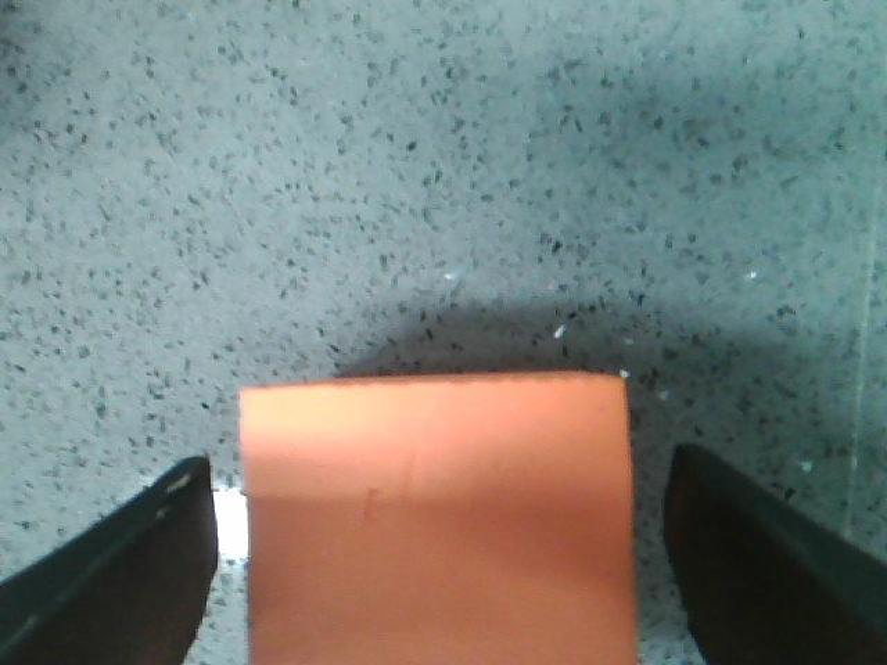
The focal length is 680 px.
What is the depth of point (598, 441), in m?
0.100
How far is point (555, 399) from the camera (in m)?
0.101
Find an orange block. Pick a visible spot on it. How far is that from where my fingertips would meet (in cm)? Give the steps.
Where the fingertips would meet: pixel (456, 503), depth ~ 11.7 cm
Orange block: pixel (441, 518), depth ~ 10.1 cm
Ahead = object depth - fingertip depth = 10.1 - 11.7 = -1.6 cm
Right of the fingertips ~ -0.3 cm
Down from the fingertips ~ -0.2 cm
Straight-line distance = sqrt(ahead**2 + right**2 + down**2) = sqrt((-1.6)**2 + (-0.3)**2 + (-0.2)**2) = 1.6 cm
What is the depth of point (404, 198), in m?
0.166
